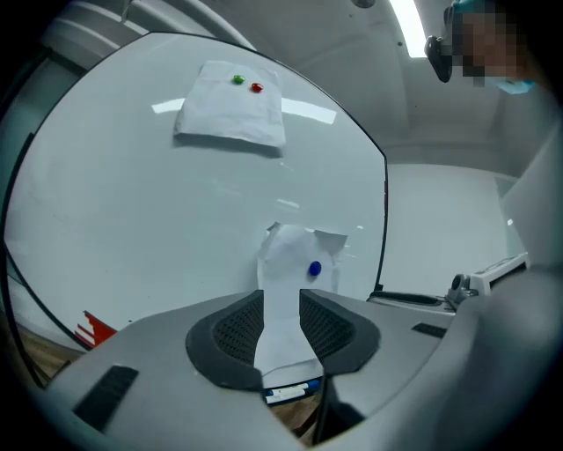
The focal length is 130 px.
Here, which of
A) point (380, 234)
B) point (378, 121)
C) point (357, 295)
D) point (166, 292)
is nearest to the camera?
point (166, 292)

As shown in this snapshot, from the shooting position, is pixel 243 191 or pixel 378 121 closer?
pixel 243 191

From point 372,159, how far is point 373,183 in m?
0.115

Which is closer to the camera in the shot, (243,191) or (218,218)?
(218,218)

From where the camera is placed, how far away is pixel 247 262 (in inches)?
7.96

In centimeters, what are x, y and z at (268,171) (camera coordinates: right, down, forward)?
(-2.6, -9.9, 23.4)

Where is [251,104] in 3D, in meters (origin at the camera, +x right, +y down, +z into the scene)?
(-0.069, -0.263, 0.226)

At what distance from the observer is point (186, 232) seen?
167 millimetres

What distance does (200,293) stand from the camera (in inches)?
6.52

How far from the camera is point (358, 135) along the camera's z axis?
1.344ft

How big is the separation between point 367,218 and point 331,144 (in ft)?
0.797

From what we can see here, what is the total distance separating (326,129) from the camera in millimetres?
325

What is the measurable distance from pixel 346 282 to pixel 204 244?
32.0cm

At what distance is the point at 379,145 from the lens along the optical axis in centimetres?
156.6

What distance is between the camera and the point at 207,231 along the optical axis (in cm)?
18.1

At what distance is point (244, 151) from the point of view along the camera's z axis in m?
0.217

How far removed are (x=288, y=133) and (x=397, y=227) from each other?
1343 millimetres

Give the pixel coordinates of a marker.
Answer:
[290, 392]
